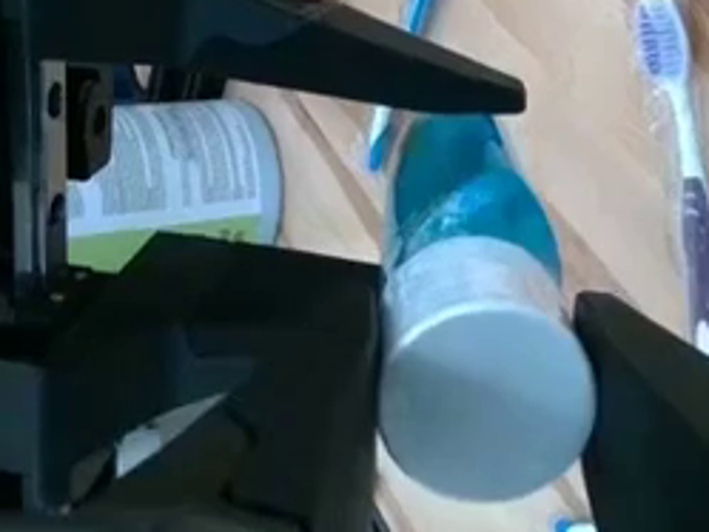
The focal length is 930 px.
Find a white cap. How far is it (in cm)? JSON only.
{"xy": [485, 371], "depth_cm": 9.2}
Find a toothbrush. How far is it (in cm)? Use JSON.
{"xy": [662, 44], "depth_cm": 31.8}
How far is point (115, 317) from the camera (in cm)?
16.4
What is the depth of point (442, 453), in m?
0.095
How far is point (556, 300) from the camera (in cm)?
10.2
